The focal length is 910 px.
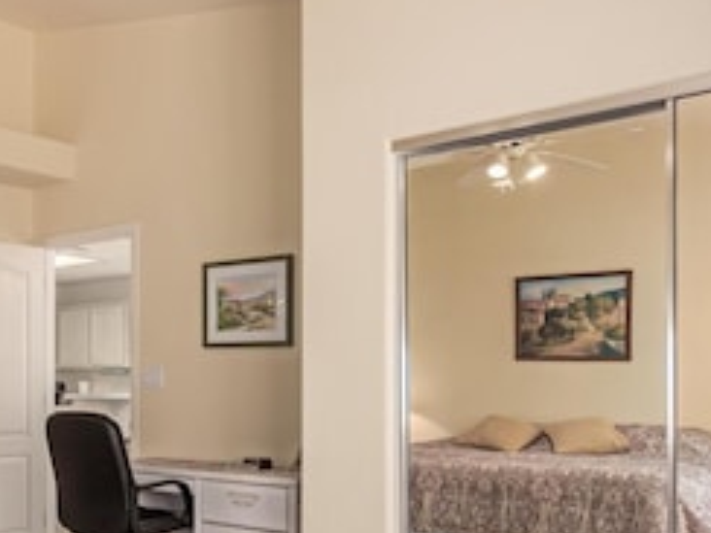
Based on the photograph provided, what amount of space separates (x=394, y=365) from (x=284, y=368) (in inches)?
40.2

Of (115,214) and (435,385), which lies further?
(115,214)

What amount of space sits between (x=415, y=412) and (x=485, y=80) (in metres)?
1.18

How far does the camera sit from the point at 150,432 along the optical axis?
15.2ft

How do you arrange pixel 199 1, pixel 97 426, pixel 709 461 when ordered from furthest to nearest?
pixel 199 1, pixel 97 426, pixel 709 461

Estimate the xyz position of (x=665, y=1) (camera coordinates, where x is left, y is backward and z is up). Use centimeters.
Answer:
(-87, -315, 77)

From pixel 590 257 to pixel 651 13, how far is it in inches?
29.4

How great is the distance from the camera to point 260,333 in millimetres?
4421

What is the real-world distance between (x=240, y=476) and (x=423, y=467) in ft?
2.89

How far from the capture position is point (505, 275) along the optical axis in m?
3.41

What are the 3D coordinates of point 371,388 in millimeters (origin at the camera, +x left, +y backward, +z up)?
(-46, -3441, -458)

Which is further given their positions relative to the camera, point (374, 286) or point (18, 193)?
point (18, 193)

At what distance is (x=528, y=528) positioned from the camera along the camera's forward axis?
3.33 metres

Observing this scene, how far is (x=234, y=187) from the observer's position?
4579 mm

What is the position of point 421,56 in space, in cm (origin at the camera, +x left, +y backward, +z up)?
(-20, -350, 73)

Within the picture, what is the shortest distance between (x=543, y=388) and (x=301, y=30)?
1.83 meters

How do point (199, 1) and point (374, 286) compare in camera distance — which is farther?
point (199, 1)

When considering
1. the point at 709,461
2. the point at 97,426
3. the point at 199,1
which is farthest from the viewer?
the point at 199,1

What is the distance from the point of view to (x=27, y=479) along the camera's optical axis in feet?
16.0

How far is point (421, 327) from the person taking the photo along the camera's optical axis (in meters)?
3.49

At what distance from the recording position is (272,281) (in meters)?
4.42

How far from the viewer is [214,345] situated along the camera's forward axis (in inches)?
179

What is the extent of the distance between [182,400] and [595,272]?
7.28 ft
